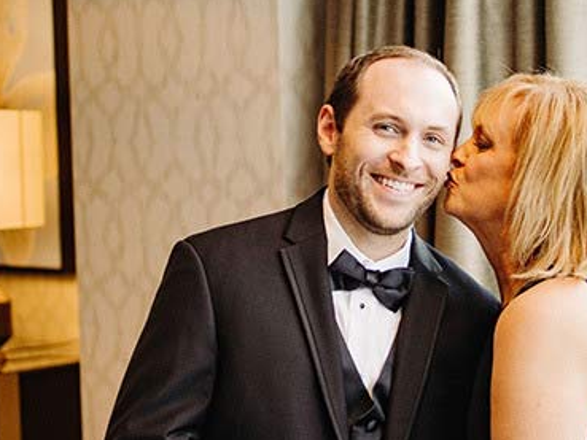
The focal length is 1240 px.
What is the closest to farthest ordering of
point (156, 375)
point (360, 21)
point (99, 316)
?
point (156, 375) < point (360, 21) < point (99, 316)

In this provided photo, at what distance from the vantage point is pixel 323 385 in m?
1.79

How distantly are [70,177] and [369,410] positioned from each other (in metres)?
2.62

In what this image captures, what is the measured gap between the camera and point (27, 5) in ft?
14.0

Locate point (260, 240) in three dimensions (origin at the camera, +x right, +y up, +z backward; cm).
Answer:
(-5, -3, -190)

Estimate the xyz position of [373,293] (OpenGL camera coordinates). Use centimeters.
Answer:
(12, -11, -188)

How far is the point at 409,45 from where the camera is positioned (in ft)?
9.18

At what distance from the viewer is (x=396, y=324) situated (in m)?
1.88

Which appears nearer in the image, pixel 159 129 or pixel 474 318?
pixel 474 318

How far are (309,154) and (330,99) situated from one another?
98 cm

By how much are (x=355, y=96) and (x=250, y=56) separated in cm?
105

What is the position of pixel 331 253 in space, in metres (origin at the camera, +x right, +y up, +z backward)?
(0.06, -0.05, -1.91)

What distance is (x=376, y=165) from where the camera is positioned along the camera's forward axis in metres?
1.85

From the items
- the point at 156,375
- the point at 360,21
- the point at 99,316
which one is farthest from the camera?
the point at 99,316

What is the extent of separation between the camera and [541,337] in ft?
5.18

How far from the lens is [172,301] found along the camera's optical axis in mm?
1851

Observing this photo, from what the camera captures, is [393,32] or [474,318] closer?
[474,318]

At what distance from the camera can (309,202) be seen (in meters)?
1.96

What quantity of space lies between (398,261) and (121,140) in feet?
4.71

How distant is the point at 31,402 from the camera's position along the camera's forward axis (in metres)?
3.71

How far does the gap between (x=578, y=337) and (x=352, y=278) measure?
40 centimetres

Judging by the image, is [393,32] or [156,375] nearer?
[156,375]

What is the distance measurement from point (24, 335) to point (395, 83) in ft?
9.52
